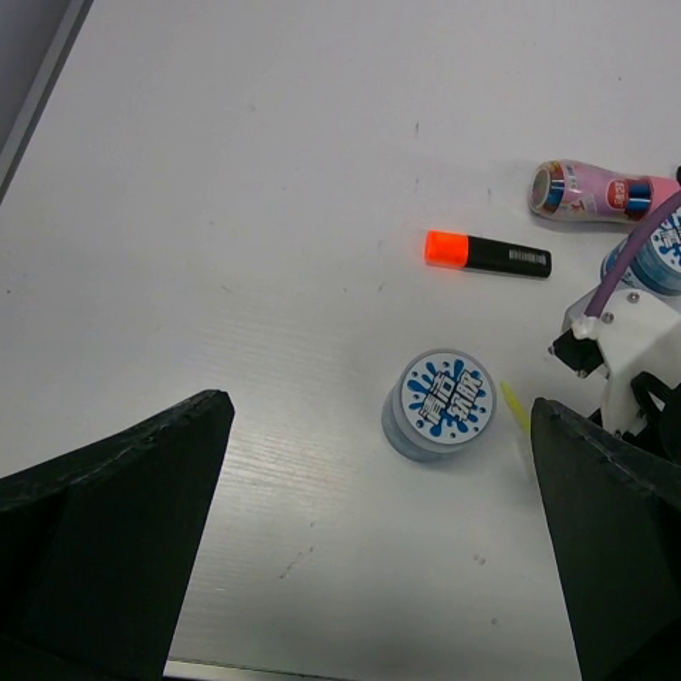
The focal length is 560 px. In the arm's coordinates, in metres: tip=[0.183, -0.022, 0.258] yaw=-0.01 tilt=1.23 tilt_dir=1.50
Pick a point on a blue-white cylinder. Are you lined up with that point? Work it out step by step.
Blue-white cylinder: at (439, 407)
Where the gripper would land, going straight down: (326, 491)
Offset right in the picture ≈ 0.063 m
Offset up in the picture ≈ 0.046 m
Picture right, in the arm's axes = (cos(yaw), sin(yaw)) = (cos(-0.01), sin(-0.01)) = (1.000, -0.010)
Picture up, in the arm's axes = (-sin(yaw), cos(yaw)) = (0.010, 1.000)
Move = offset right × picture right + offset up × picture up = 0.063 × (1.000, -0.010) + 0.046 × (0.010, 1.000) = (0.063, 0.045) m
Target = tip + move = (0.183, -0.022) + (0.063, 0.045) = (0.246, 0.023) m
Distance to move = √(0.063² + 0.045²) = 0.077 m
Lined up (within 0.02 m)? 0.077 ≥ 0.02, so no
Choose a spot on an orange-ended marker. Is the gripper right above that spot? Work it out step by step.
Orange-ended marker: at (461, 251)
Where the gripper would land, going straight down: (326, 491)
Offset right in the picture ≈ 0.095 m
Offset up in the picture ≈ 0.184 m
Picture right, in the arm's axes = (cos(yaw), sin(yaw)) = (cos(-0.01), sin(-0.01)) = (1.000, -0.010)
Picture up, in the arm's axes = (-sin(yaw), cos(yaw)) = (0.010, 1.000)
Move = offset right × picture right + offset up × picture up = 0.095 × (1.000, -0.010) + 0.184 × (0.010, 1.000) = (0.097, 0.183) m
Target = tip + move = (0.183, -0.022) + (0.097, 0.183) = (0.280, 0.161) m
Distance to move = √(0.097² + 0.183²) = 0.207 m
Lined up (within 0.02 m)? 0.207 ≥ 0.02, so no
